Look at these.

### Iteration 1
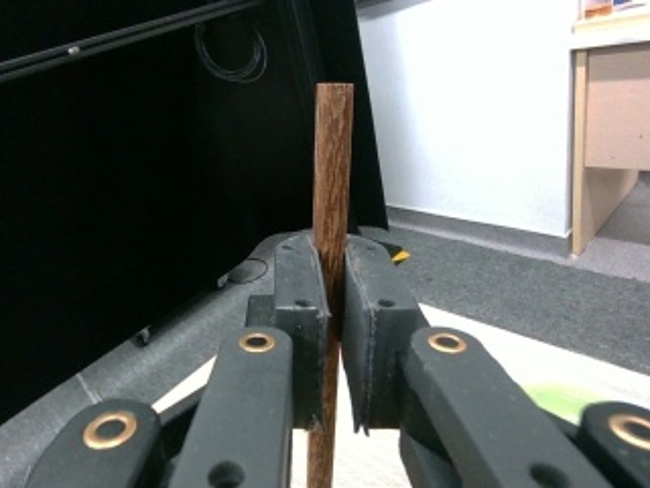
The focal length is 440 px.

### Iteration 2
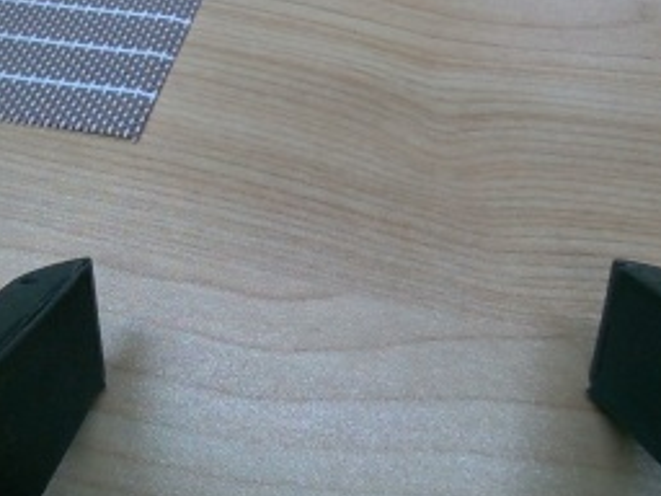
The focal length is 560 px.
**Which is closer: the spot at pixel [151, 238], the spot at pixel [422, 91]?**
The spot at pixel [151, 238].

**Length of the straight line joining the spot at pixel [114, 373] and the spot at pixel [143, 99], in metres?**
Around 0.06 m.

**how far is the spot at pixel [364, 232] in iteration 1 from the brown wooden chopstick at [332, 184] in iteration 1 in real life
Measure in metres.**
Around 1.90 m.

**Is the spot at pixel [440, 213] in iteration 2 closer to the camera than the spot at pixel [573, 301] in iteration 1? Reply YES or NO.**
YES.

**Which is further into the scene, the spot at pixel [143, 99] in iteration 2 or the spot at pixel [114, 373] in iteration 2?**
The spot at pixel [143, 99] in iteration 2.

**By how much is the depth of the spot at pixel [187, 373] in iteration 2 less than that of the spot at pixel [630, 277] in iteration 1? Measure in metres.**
1.29 m.

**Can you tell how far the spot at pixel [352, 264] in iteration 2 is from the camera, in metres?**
Around 0.11 m.

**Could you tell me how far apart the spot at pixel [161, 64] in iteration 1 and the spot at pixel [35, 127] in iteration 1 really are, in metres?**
Around 0.42 m.

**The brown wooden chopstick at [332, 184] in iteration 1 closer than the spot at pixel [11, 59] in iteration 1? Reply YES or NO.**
YES.

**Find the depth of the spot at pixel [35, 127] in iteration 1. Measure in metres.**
Around 1.16 m.

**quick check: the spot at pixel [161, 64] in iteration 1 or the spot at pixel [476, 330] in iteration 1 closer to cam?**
The spot at pixel [476, 330] in iteration 1.

